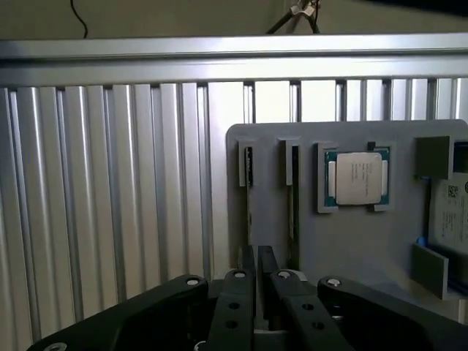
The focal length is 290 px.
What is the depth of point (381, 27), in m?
1.033
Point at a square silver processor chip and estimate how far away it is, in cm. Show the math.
Pixel: (358, 168)
Endpoints: (359, 153), (359, 204)
Span in the image = 204 - 153 = 51 px
Physical span: about 4.2 cm
Depth = focal length * physical span / span in the image = 290 * 4.2 / 51 = 23.9 cm
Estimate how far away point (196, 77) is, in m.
0.244
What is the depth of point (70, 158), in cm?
24.9
